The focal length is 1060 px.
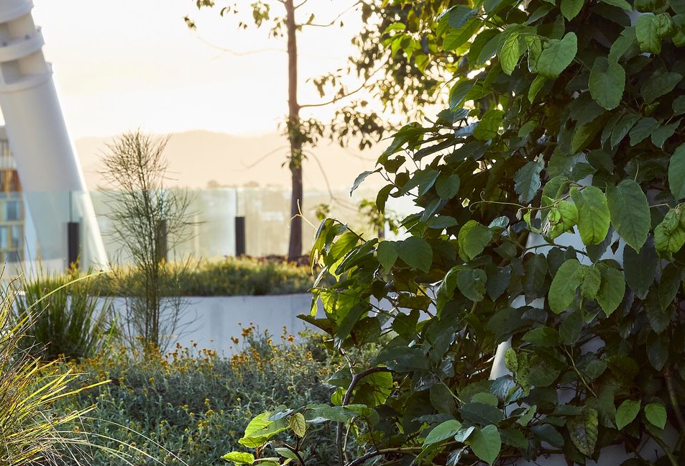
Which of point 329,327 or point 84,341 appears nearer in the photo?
point 329,327

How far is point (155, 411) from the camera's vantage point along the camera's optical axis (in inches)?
168

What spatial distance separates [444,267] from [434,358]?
0.23 metres

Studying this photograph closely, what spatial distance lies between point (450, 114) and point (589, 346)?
0.64 metres

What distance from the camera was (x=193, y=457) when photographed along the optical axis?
11.9 feet

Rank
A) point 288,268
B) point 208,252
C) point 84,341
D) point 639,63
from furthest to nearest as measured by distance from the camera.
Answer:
point 208,252, point 288,268, point 84,341, point 639,63

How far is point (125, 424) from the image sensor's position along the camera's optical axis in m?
3.79

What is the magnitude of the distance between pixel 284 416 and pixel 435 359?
38 centimetres

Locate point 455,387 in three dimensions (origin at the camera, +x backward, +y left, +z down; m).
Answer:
(-2.58, -0.27, 0.37)

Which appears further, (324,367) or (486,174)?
(324,367)

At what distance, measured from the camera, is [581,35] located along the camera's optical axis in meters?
2.18

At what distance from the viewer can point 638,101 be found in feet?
7.09

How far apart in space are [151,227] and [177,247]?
20.0 feet

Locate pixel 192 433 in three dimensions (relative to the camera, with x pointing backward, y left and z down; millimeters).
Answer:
(-3808, 531, 705)

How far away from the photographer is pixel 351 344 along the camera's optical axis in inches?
103

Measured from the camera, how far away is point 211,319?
30.8 feet

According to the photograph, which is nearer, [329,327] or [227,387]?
[329,327]

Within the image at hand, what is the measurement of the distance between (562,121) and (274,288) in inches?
329

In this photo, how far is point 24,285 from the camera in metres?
6.22

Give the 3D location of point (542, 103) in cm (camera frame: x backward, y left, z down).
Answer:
(-229, -44, -28)

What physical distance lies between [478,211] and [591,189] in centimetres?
62

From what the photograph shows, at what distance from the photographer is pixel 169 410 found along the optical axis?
4.20 metres

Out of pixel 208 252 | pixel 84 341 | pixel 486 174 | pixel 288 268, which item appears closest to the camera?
pixel 486 174
